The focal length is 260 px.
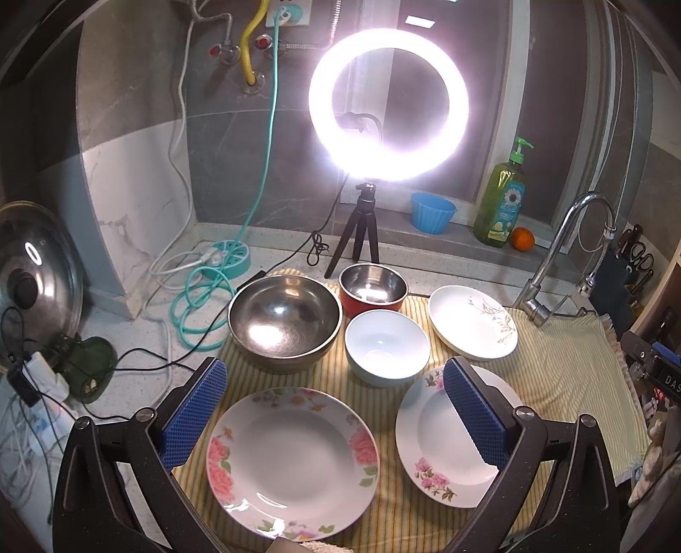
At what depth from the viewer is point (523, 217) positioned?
651 millimetres

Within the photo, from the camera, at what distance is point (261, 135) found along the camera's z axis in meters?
0.46

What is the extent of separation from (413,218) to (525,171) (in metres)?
0.40

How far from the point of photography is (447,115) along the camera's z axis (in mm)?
334

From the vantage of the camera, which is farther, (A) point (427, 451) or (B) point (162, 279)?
(B) point (162, 279)

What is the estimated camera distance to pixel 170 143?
411 mm

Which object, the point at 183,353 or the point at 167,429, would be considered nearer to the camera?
the point at 167,429

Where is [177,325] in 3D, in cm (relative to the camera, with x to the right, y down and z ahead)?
(-27.9, 7.6, 39.4)

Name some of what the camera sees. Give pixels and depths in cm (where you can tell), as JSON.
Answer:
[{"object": "pot lid", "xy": [34, 281]}, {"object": "pale blue bowl", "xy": [386, 347], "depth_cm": 34.8}, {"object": "rose-rimmed plate", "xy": [293, 462], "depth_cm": 23.4}, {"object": "large steel bowl", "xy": [285, 323], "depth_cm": 35.0}, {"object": "striped yellow cloth", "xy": [562, 374]}, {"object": "tripod", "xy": [364, 204], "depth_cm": 44.3}]

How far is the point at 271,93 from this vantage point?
402 millimetres

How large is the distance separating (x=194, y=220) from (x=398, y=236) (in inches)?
19.83

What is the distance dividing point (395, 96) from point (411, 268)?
418 mm

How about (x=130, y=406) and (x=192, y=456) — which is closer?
(x=192, y=456)

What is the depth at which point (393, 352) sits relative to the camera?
13.59 inches

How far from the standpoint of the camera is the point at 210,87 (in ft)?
1.27

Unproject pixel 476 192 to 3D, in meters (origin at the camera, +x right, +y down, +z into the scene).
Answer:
(0.384, -0.247, 0.611)

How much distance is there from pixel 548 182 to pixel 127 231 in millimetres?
1079

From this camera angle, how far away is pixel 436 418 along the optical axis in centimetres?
27.6
